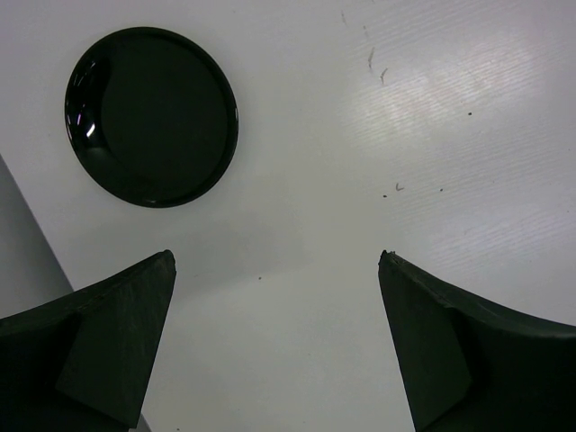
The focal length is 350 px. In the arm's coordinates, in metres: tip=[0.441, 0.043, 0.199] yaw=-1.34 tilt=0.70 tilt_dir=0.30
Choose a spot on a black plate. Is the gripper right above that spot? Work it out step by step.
Black plate: at (150, 112)
Going straight down, the gripper lands at: (295, 202)
Offset right in the image ~ -0.125 m
Offset up in the image ~ 0.082 m
Image right, in the arm's axes = (cos(yaw), sin(yaw)) = (cos(-1.34), sin(-1.34)) = (0.229, -0.973)
Image up, in the arm's axes = (-sin(yaw), cos(yaw)) = (0.973, 0.229)
Move = offset right * image right + offset up * image up = -0.125 * (0.229, -0.973) + 0.082 * (0.973, 0.229) = (0.051, 0.140) m
New position = tip + move = (0.441, 0.043) + (0.051, 0.140) = (0.492, 0.183) m
Distance to move = sqrt(0.051**2 + 0.140**2) = 0.149 m
Lined up (within 0.02 m)? 0.149 >= 0.02, so no
